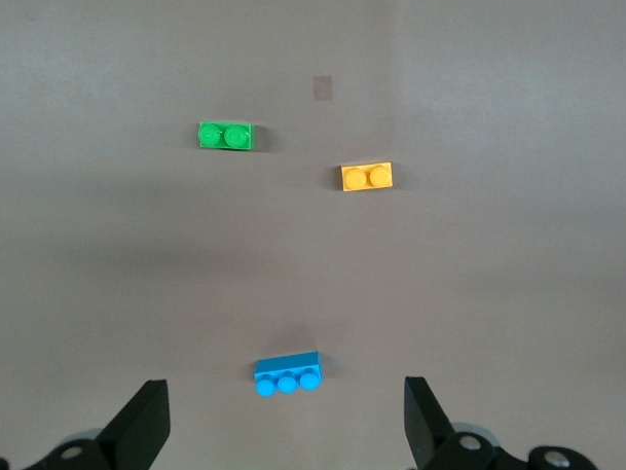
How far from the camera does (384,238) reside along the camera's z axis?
56.2 cm

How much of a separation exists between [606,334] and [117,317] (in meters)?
0.737

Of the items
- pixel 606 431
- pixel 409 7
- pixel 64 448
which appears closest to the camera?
pixel 64 448

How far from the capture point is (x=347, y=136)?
528 millimetres

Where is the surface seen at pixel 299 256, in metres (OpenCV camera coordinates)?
(-0.019, 0.031, 0.569)

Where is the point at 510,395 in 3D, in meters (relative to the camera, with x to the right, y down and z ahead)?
(0.311, 0.253, 0.623)

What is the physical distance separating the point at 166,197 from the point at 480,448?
1.712 ft

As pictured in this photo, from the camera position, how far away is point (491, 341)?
1.970ft

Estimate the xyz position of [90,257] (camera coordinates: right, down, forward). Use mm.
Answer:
(-320, 33, 570)

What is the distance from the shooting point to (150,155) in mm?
535

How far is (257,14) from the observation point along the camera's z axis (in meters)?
0.493

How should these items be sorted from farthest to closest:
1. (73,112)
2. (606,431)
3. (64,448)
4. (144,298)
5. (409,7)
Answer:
(606,431), (144,298), (73,112), (409,7), (64,448)

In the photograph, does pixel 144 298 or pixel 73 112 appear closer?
pixel 73 112

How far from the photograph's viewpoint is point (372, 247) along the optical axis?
566 mm

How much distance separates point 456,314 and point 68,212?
577 millimetres

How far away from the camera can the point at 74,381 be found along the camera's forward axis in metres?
0.619

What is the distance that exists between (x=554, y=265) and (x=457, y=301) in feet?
0.480

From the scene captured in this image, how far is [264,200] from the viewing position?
54.9 centimetres

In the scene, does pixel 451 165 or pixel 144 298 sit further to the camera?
pixel 144 298

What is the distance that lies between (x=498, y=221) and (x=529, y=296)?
128 mm

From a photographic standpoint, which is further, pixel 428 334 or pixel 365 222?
pixel 428 334

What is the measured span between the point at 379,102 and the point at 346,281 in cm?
25.0

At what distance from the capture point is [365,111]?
0.521 meters
